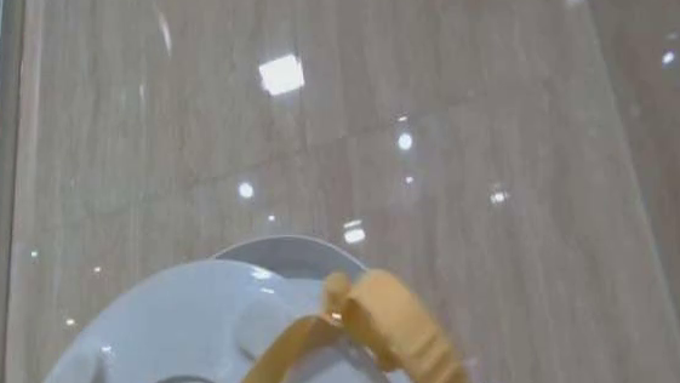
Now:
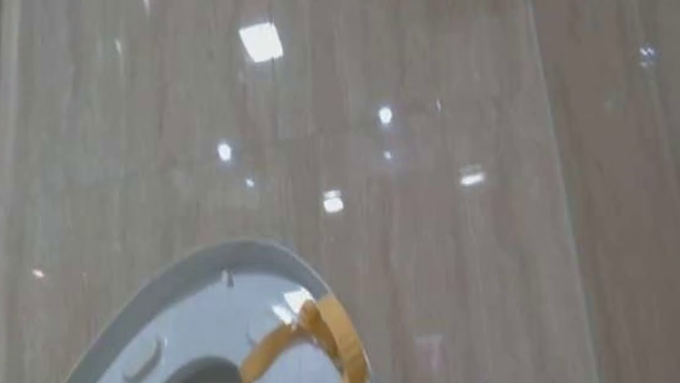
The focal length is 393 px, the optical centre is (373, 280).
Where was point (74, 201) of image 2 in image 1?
[93, 229]
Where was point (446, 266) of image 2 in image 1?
[501, 268]
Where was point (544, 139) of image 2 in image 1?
[606, 120]
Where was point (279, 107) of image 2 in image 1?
[306, 112]
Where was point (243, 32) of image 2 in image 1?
[266, 39]
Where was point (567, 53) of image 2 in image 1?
[633, 16]
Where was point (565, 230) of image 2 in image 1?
[638, 219]
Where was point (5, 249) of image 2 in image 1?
[24, 284]
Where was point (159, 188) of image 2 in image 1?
[181, 208]
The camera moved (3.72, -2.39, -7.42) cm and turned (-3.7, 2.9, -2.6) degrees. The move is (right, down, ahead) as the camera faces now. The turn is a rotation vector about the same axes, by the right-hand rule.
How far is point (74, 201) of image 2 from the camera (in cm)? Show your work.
Match in image 1: (93, 229)
Lens distortion: small, but non-square pixels can throw off triangulation
Depth ≈ 74.3 cm
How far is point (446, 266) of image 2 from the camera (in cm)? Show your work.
Match in image 1: (501, 268)
Lens distortion: small
Without the rotation = (501, 268) rotated by (3.7, -2.9, 2.6) degrees = (481, 248)
Shift in x = 481 − 446 = 35 px
Pixels from centre = 481 − 373 = 108 px
Depth = (focal length × move right − pixels from centre × move ahead) ÷ shift = (393 × 3.72 − 108 × (-7.42)) ÷ 35 = (1461.96 − (-801.36)) ÷ 35 = 2263.32 ÷ 35 = 64.7 cm
